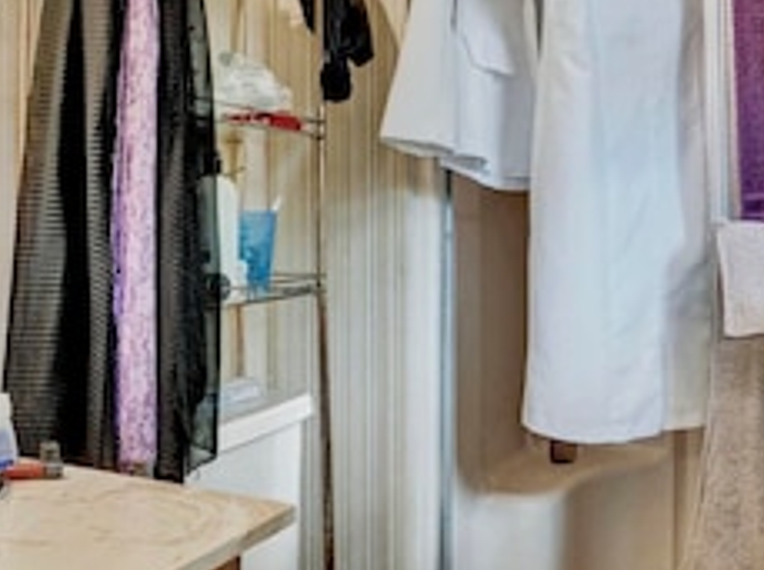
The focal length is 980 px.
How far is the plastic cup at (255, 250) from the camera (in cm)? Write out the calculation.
Endpoints: (258, 208), (254, 291)
Physical size ~ 14.8 cm
Apparent size = sqrt((258 - 254)**2 + (291 - 208)**2) = 83 px
Depth = focal length * physical size / apparent size = 980 * 14.8 / 83 = 174.7 cm
